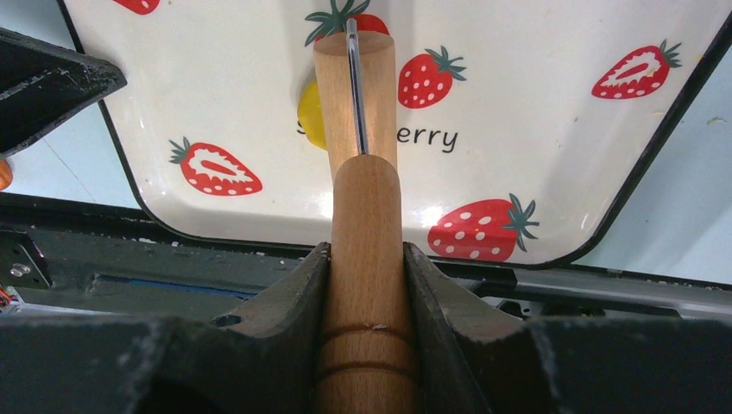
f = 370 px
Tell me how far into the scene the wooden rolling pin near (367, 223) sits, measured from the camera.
13 centimeters
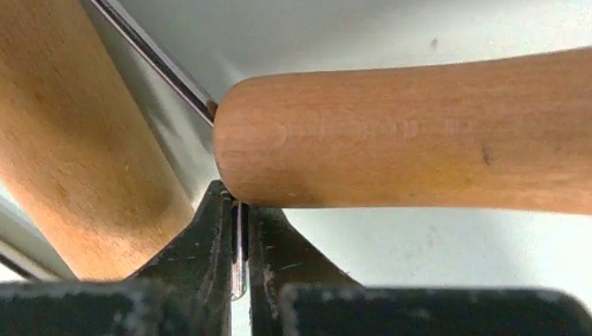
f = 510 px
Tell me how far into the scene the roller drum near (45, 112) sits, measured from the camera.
11 centimeters
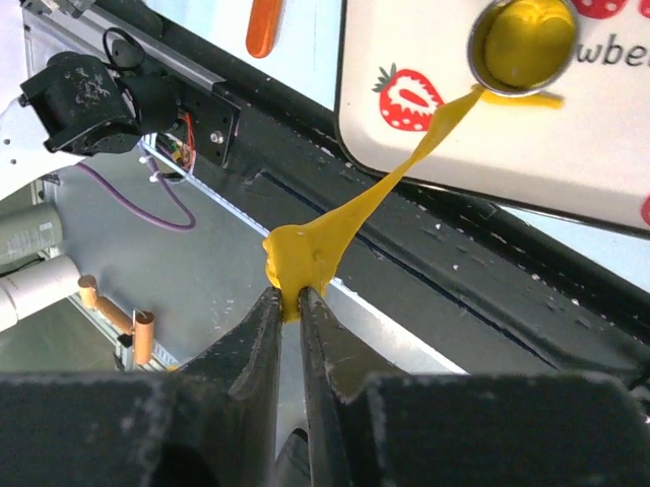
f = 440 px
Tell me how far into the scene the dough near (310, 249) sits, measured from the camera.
16 centimeters
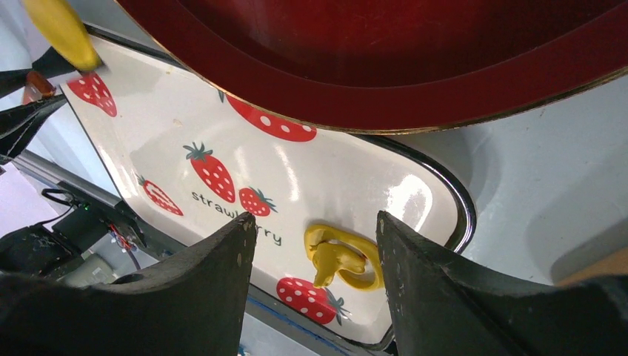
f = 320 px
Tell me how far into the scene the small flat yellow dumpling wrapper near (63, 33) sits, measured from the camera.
22 centimeters
